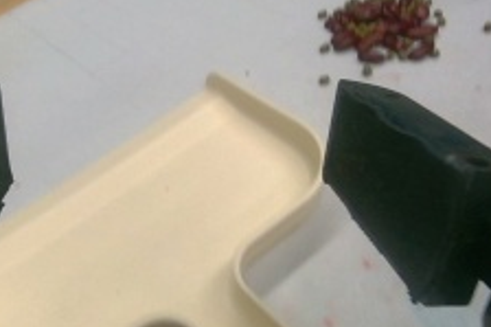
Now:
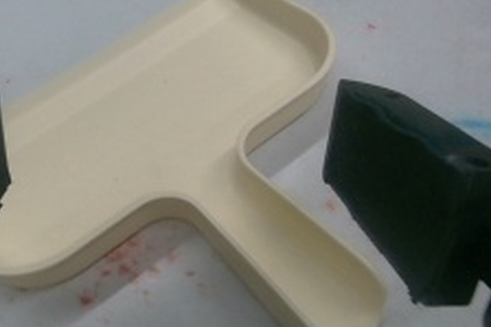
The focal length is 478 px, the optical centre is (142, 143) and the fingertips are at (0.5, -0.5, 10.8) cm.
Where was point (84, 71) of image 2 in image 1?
[89, 177]
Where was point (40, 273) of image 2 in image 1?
out of view
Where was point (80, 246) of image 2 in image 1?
out of view
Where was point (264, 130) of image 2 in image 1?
[260, 247]
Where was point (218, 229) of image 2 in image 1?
out of view
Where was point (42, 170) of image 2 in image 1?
[46, 283]
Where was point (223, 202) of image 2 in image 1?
[219, 324]
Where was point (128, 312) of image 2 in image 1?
out of view
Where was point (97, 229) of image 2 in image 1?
out of view
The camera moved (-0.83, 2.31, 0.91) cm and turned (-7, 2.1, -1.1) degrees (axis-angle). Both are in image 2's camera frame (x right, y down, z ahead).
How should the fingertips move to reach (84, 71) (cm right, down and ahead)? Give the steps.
In image 1: (89, 177)
Lens distortion: small
Corrected for the turn = (89, 177) rotated by (7, -2.1, 1.1) degrees = (71, 117)
Shift in y = 117 − 71 = 46 px
Pixels from centre = 117 − 143 = -26 px
Depth = (focal length × move down − pixels from centre × move ahead) / shift = (478 × 2.31 − (-26) × 0.91) / 46 = (1104.18 − (-23.66)) / 46 = 1127.84 / 46 = 24.5 cm
Right of the camera = (x − centre x) × depth / focal length = (84 − 142) × 24.5 / 478 = -3.0 cm
Down from the camera = (y − centre y) × depth / focal length = (71 − 143) × 24.5 / 478 = -3.7 cm
Offset = (right, down, depth) − fingertips = (-3.0, -3.7, 24.5) − (0.5, -0.5, 10.8) = (-3.5, -3.2, 13.7) cm
If I closed now, would that point be between the fingertips? no
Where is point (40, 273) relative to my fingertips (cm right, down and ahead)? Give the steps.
In image 1: out of view, so can't triangulate
Depth ≈ 16.9 cm
Right of the camera = (x − centre x) × depth / focal length = (40 − 142) × 16.9 / 478 = -3.6 cm
Down from the camera = (y − centre y) × depth / focal length = (273 − 143) × 16.9 / 478 = 4.6 cm
Offset = (right, down, depth) − fingertips = (-3.6, 4.6, 16.9) − (0.5, -0.5, 10.8) = (-4.1, 5.1, 6.1) cm
If I closed now, would that point be between the fingertips? no
